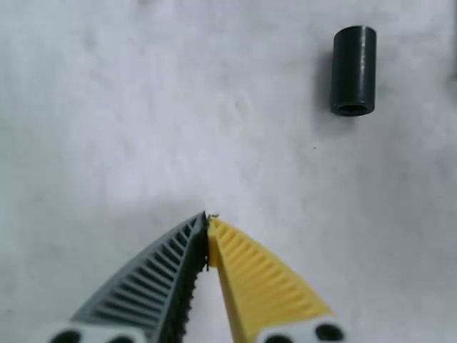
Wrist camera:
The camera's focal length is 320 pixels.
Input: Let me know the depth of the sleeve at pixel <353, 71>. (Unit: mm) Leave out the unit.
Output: 132
